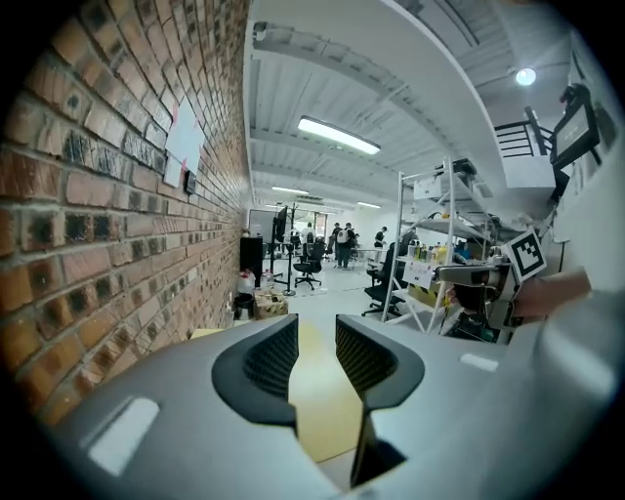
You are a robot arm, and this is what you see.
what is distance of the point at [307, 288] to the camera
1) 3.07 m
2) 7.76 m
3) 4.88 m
1
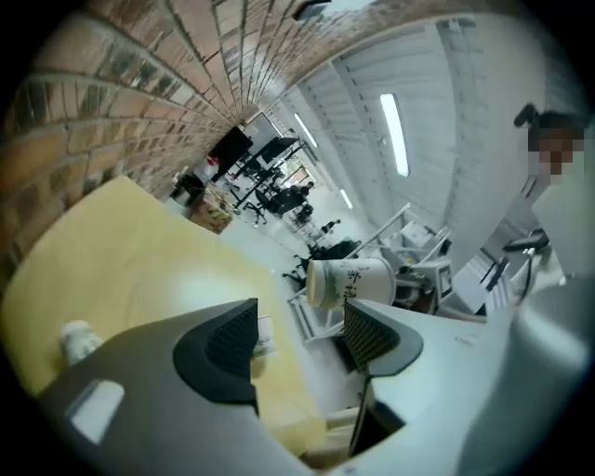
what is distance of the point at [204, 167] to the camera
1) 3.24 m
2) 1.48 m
2
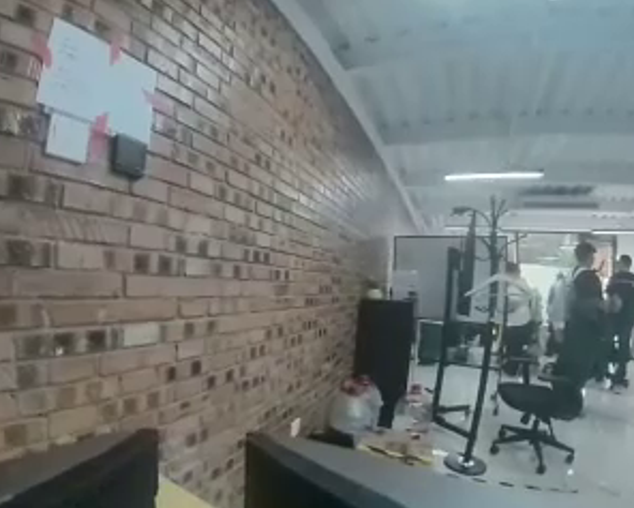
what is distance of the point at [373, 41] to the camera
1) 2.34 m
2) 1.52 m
1
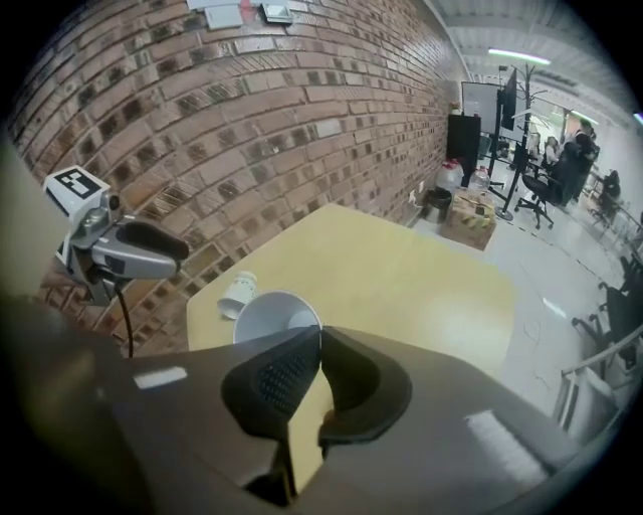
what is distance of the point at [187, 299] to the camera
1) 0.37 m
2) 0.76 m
1
